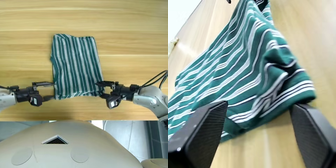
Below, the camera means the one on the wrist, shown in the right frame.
Q: Which of the spot at pixel (253, 79) and the spot at pixel (328, 115) is at the greater distance from the camera? Format: JSON
A: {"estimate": "spot at pixel (253, 79)"}
Q: Estimate depth: the spot at pixel (173, 75). I need it in inches. Format: JSON
A: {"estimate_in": 15.5}
Q: How much distance separates the camera from the spot at pixel (335, 120) in inches? Format: JSON
A: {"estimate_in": 3.1}
Q: Which object lies further away from the lens, the spot at pixel (222, 60) or the spot at pixel (230, 110)? Format: JSON
A: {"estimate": "spot at pixel (222, 60)"}
Q: What's the camera depth reading for the spot at pixel (245, 64) in inches? Format: JSON
A: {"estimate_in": 5.9}
Q: Determine the distance from the spot at pixel (230, 110) to the spot at pixel (245, 64). I need it in inches. Format: JSON
A: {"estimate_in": 2.6}
